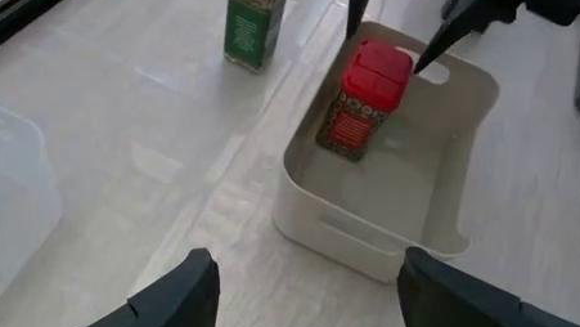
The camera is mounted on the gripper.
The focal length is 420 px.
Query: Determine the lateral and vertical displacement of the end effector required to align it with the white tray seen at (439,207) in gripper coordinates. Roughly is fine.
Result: right 14cm and down 8cm
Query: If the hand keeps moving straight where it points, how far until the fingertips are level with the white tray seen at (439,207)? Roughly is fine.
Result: 25cm
